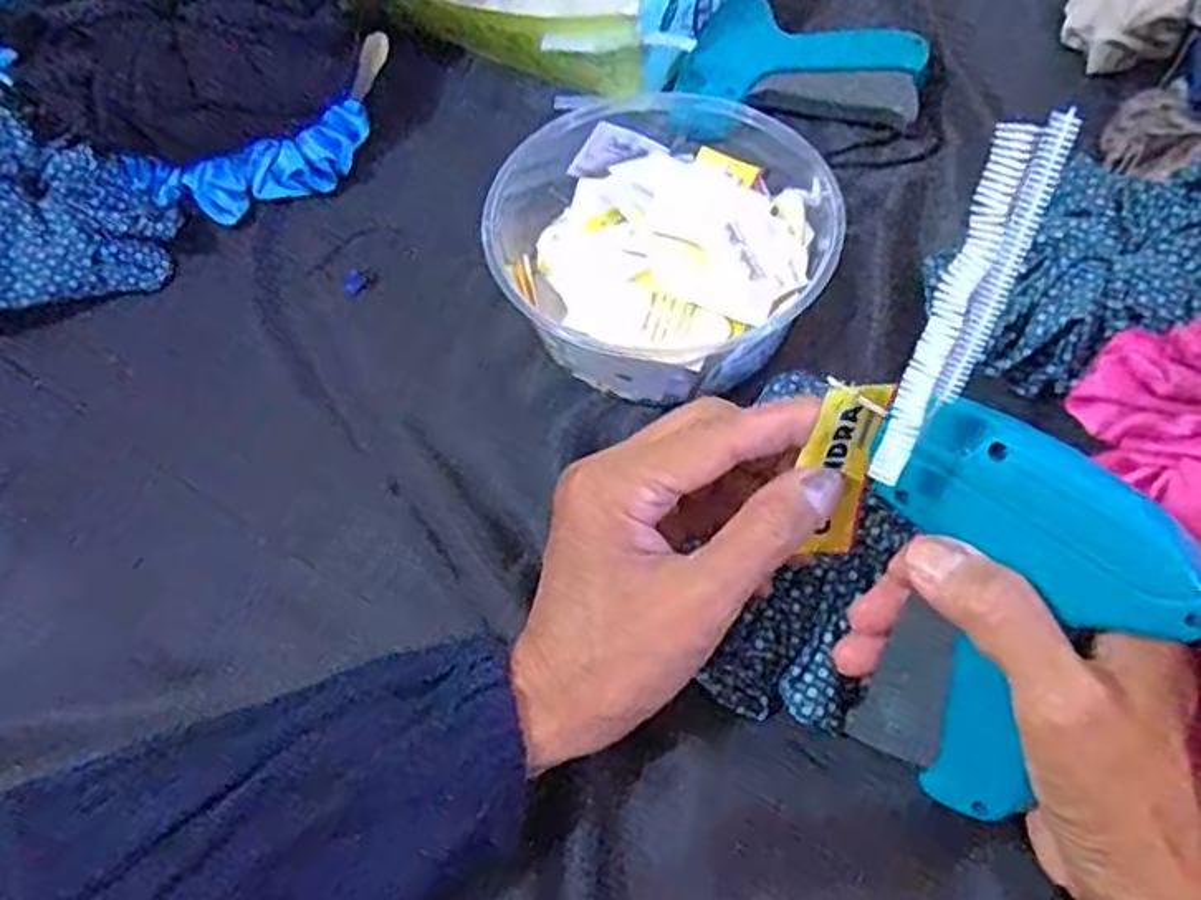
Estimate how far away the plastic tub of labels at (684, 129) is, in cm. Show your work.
Edges: (479, 235), (846, 235)
Actual size ≈ 16.3 cm
Apparent size = 846 - 479 = 367 px
Focal length ≈ 950 px
Depth = focal length · actual size / apparent size = 950 · 16.3 / 367 = 42.2 cm
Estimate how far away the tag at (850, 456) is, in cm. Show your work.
Edges: (857, 385), (808, 555)
Actual size ≈ 5.7 cm
Apparent size = √((857 - 808)² + (555 - 385)²) = 177 px
Depth = focal length · actual size / apparent size = 950 · 5.7 / 177 = 30.6 cm
